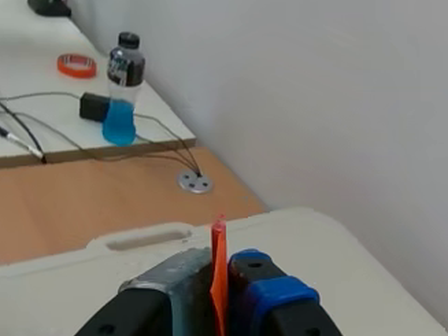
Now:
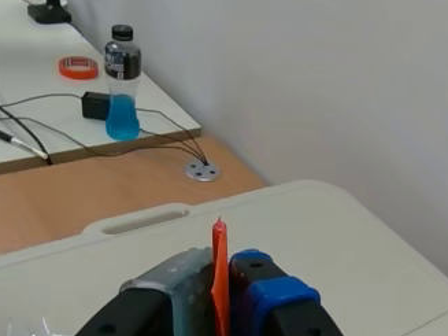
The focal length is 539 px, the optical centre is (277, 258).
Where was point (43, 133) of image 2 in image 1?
[39, 131]
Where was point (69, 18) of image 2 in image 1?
[69, 13]
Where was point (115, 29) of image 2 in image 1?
[122, 36]
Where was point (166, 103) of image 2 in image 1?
[163, 111]
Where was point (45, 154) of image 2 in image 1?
[41, 152]
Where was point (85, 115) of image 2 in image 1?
[82, 116]
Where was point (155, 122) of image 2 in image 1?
[151, 129]
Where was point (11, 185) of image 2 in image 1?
[5, 182]
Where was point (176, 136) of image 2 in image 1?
[170, 145]
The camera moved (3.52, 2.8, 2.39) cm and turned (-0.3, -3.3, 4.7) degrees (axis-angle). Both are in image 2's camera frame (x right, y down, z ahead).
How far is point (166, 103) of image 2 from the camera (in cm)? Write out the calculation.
Match in image 1: (163, 111)
Lens distortion: small
Corrected for the turn = (163, 111) rotated by (0.3, 3.3, -4.7) degrees = (183, 118)
Disparity in x = 183 - 166 = 17 px
Pixels from centre = 183 - 277 = -94 px
Depth = (focal length · move right - pixels from centre · move ahead) / disparity = (539 · 3.52 - (-94) · 2.39) / 17 = (1897.28 - (-224.66)) / 17 = 2121.94 / 17 = 124.8 cm
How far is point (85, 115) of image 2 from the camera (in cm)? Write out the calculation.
Match in image 1: (82, 116)
Lens distortion: small
Corrected for the turn = (82, 116) rotated by (0.3, 3.3, -4.7) degrees = (105, 131)
Disparity in x = 105 - 85 = 20 px
Pixels from centre = 105 - 277 = -172 px
Depth = (focal length · move right - pixels from centre · move ahead) / disparity = (539 · 3.52 - (-172) · 2.39) / 20 = (1897.28 - (-411.08)) / 20 = 2308.36 / 20 = 115.4 cm
